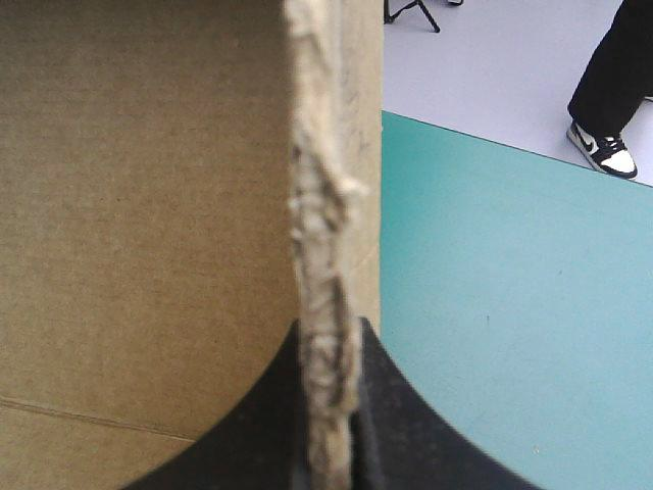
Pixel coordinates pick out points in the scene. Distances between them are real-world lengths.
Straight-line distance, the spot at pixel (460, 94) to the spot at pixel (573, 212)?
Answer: 54.3 inches.
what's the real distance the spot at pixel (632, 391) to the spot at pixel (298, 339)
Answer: 17.6 inches.
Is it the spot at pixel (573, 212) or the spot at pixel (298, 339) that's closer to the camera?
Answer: The spot at pixel (298, 339).
